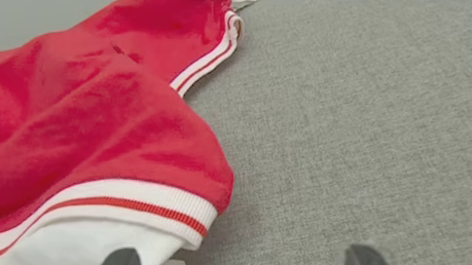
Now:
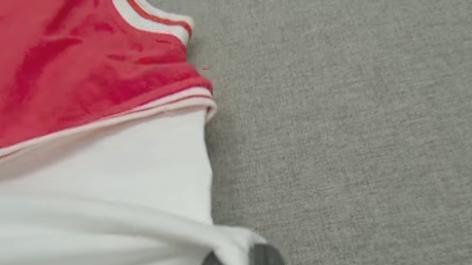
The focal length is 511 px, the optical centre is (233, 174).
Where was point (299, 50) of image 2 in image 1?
out of view
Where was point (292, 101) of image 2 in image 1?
out of view
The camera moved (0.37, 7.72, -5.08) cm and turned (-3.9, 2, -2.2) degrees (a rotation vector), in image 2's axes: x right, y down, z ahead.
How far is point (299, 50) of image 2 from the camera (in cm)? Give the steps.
Same point in image 1: out of view, so can't triangulate
Estimated depth: about 21.8 cm
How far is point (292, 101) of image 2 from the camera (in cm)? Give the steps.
Same point in image 1: out of view, so can't triangulate
Estimated depth: about 19.7 cm
